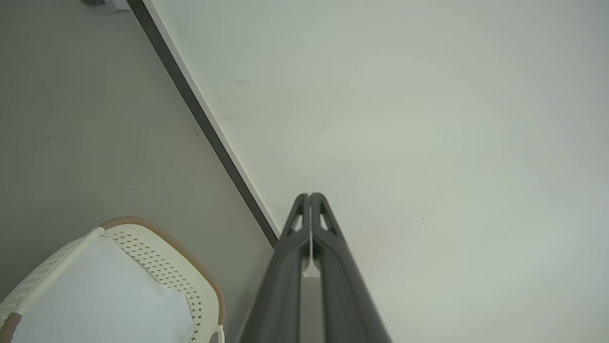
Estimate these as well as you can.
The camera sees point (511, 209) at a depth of 70 centimetres.
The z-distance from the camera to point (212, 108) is 69 centimetres.
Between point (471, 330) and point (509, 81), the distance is 107 centimetres.
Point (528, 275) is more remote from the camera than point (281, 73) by 20 centimetres.
